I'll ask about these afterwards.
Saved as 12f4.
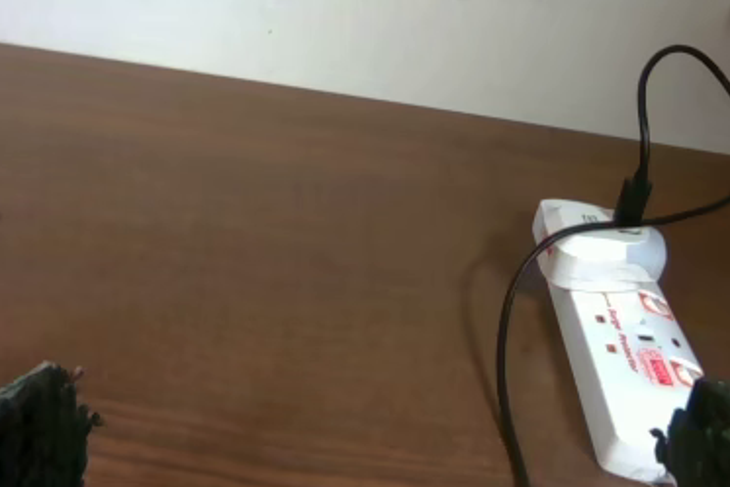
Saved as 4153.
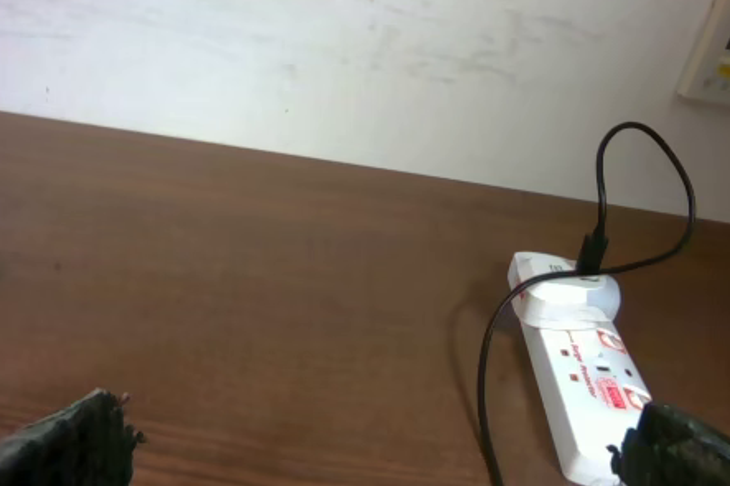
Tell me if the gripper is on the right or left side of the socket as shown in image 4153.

left

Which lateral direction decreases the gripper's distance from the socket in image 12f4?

right

